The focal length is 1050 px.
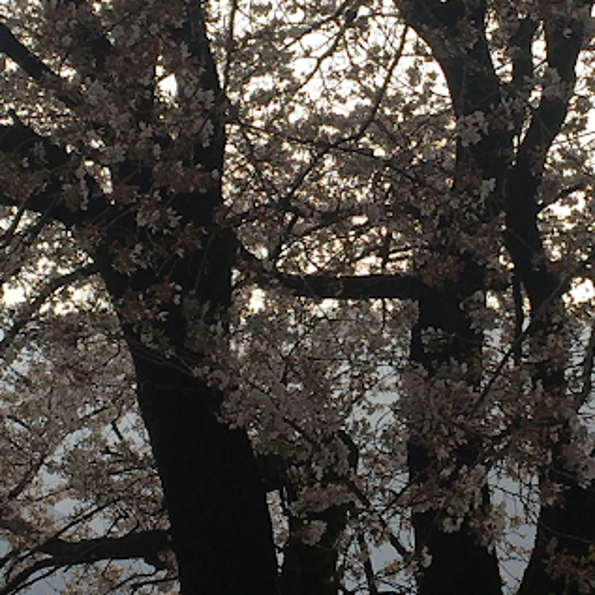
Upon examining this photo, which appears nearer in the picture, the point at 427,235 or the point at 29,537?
the point at 427,235

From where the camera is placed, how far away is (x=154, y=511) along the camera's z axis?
662 centimetres

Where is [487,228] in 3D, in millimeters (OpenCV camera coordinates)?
(862, -315, 4698)

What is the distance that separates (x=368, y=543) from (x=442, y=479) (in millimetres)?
1451

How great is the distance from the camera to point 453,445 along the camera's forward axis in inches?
174

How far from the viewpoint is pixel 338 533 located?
5.65 metres

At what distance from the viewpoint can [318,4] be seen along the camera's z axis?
578cm

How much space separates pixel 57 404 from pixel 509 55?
4.44 metres

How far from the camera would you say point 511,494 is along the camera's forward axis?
4645mm

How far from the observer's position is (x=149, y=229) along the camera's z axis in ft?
16.5

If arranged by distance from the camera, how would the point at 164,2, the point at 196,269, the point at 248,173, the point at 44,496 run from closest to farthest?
the point at 164,2, the point at 196,269, the point at 248,173, the point at 44,496

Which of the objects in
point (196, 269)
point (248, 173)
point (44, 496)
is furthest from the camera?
point (44, 496)

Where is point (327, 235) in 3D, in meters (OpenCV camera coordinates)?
(0.17, -0.35, 5.96)

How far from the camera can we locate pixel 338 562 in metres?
5.81

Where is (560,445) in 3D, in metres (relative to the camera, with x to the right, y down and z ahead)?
(1.14, 0.64, 4.48)

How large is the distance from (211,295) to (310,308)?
56cm

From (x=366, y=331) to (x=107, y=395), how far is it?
104 inches

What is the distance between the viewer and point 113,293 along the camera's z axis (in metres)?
5.23

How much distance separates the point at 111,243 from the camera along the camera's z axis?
4.72 m

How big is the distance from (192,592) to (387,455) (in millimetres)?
1264

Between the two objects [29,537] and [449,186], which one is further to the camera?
[29,537]

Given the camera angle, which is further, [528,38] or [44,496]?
[44,496]

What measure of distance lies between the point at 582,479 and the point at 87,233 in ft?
7.63
